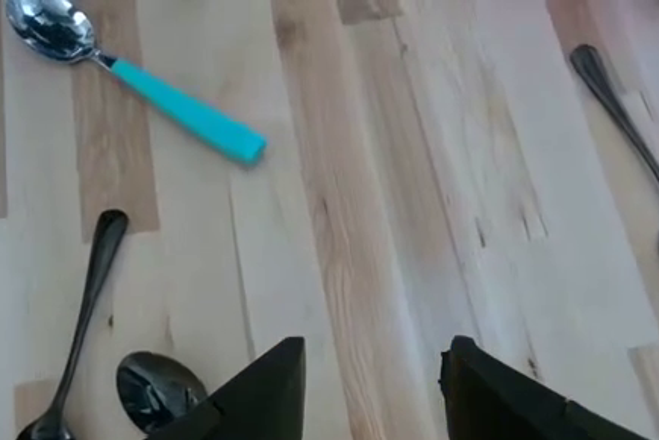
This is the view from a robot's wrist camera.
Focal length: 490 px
From the tips of the fingers, how far forward along the approach axis is the dark spoon at (46, 434)?
11.0 centimetres.

whats the distance to the teal-handled spoon at (53, 28) from the gripper fingers
31.8 centimetres.

How far would the fingers have to move in a straight line to touch the teal-blue handle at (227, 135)?
21.3 centimetres.

Sideways distance, fingertips to the dark spoon at (46, 434)?
Left 15.5 centimetres.

